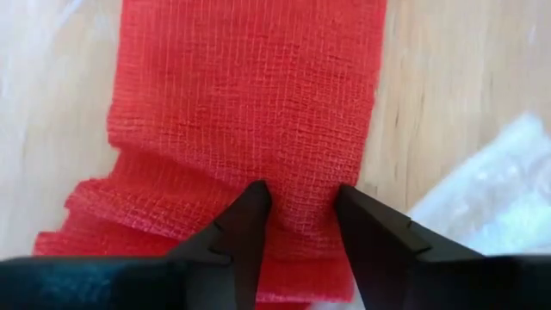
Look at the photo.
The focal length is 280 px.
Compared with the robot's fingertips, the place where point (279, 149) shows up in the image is higher.
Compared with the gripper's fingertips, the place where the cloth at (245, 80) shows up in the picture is higher.
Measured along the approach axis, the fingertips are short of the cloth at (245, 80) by 0.5 inches.
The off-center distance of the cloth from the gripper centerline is 0.8 inches to the left.
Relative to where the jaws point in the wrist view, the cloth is 1.8 inches up.
